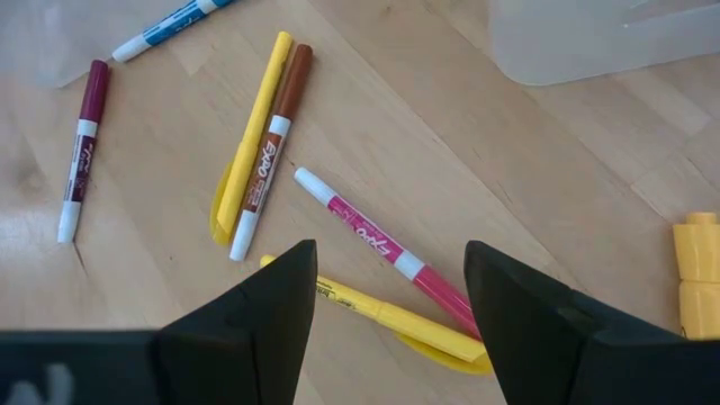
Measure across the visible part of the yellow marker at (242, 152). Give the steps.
True size ≈ 13.6 cm
Opposite edges: (215, 241), (280, 31)
Size in the image = √((280 − 215)² + (241 − 31)²) = 220 px
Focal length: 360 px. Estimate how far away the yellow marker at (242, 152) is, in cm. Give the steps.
Distance = focal length × true size / size in the image = 360 × 13.6 / 220 = 22.3 cm
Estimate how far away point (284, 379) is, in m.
0.07
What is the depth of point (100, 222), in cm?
25.7
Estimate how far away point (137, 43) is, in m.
0.26
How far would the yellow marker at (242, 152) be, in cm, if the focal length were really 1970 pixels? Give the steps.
Distance = focal length × true size / size in the image = 1970 × 13.6 / 220 = 121.8 cm
